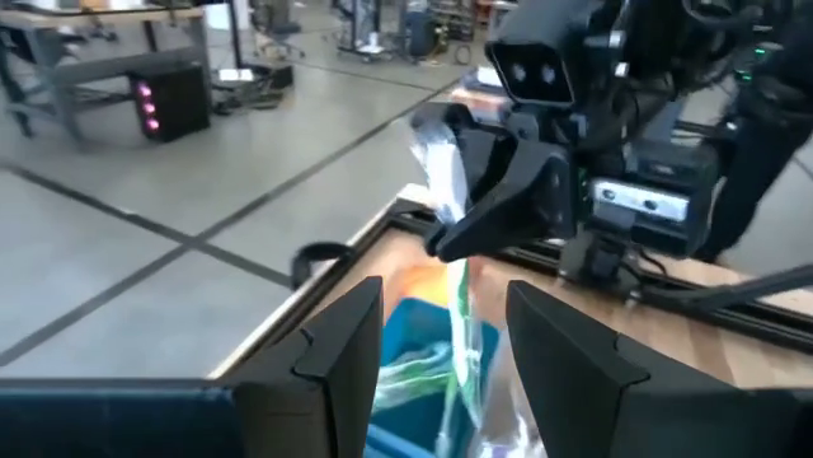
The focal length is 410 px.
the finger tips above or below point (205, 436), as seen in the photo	above
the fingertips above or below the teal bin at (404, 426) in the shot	above
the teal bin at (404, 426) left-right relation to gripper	left
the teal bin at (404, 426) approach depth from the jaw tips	22 cm
